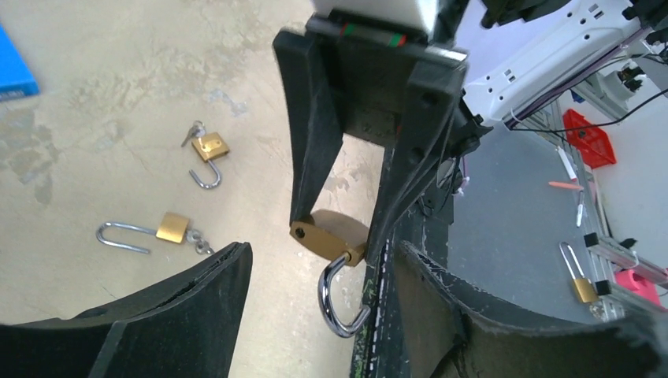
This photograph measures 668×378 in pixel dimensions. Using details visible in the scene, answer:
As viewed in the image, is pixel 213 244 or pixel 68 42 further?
pixel 68 42

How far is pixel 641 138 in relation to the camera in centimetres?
253.9

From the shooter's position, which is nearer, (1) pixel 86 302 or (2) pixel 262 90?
(1) pixel 86 302

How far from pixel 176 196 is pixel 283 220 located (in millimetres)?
131

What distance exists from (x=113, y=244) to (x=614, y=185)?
3216 millimetres

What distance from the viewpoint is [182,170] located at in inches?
16.19

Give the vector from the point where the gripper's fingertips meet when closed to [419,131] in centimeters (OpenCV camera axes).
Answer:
(4.6, -5.4, 1.4)

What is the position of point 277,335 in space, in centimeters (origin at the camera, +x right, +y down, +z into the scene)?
(-6.9, 16.0, 37.8)

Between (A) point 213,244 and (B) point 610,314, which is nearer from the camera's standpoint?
(A) point 213,244

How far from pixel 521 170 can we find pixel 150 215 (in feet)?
2.434

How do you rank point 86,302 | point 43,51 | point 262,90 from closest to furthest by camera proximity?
1. point 86,302
2. point 43,51
3. point 262,90

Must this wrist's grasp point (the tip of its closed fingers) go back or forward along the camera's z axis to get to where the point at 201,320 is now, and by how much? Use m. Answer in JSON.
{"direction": "back", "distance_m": 0.054}

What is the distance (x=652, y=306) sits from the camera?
70.2 cm

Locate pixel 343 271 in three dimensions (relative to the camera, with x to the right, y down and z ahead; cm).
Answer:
(0.5, 10.6, 45.3)

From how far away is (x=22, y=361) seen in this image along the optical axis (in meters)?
0.045

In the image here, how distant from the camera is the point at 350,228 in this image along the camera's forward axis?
0.222 meters

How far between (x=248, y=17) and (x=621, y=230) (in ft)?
9.408

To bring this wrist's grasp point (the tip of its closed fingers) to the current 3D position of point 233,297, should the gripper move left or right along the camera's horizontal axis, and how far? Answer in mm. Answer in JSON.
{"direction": "left", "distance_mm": 31}

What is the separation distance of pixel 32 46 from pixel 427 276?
52.3 cm

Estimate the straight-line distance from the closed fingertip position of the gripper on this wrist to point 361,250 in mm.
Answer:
61

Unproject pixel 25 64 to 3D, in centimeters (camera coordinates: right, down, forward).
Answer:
(-35.6, -14.6, 38.2)

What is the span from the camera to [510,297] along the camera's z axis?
56.8 centimetres

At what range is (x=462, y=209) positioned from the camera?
610 millimetres

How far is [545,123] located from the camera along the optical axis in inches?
37.00

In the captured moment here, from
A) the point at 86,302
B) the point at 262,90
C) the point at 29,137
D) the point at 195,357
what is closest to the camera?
the point at 195,357

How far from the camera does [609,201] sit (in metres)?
2.539

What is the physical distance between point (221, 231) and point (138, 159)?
128mm
